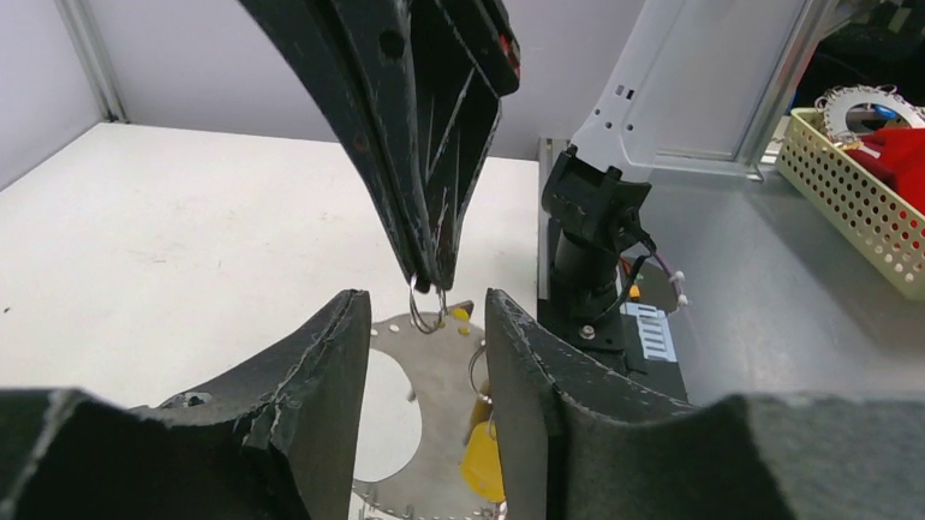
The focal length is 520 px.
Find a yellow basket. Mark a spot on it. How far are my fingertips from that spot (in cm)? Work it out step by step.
Where the fingertips would meet: at (425, 301), depth ≈ 14.9 cm
Yellow basket: at (875, 219), depth ≈ 57.7 cm
Ahead = object depth - fingertip depth = 57.7 - 14.9 = 42.8 cm
Right of the fingertips ≈ 50.0 cm
Down from the fingertips ≈ -3.8 cm
Distance = sqrt(ahead^2 + right^2 + down^2) = sqrt(42.8^2 + 50.0^2 + (-3.8)^2) = 65.9 cm
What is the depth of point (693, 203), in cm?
68.0
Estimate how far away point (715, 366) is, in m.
0.475
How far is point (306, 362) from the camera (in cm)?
9.0
